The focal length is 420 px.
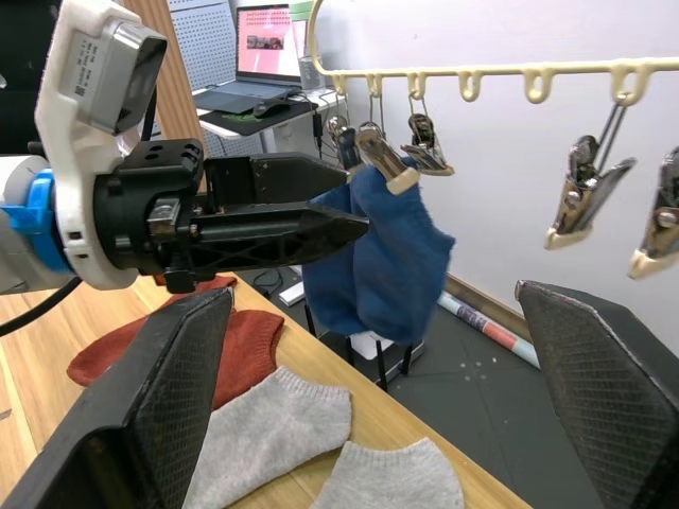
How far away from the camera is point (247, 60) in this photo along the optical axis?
133.8cm

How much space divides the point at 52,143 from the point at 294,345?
11.61 inches

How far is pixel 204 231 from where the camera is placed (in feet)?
0.540

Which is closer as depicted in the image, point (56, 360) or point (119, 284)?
point (119, 284)

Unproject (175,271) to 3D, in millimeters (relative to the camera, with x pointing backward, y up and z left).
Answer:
(-171, -8, 68)

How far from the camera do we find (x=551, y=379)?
0.091m

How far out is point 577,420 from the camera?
0.080 metres

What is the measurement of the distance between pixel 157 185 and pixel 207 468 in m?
0.235

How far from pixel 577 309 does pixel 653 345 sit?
15 millimetres

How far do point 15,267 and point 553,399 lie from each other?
7.88 inches

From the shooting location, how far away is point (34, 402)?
372 mm

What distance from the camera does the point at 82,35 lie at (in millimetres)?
135

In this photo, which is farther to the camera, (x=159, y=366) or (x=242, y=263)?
(x=242, y=263)

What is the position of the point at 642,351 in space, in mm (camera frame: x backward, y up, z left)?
(-66, -16, -49)

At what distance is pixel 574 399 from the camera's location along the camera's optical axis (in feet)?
0.266

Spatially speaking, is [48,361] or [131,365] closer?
[131,365]

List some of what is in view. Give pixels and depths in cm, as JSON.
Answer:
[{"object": "laptop", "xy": [272, 44], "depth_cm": 126.0}]

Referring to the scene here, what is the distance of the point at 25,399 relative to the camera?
0.375 m
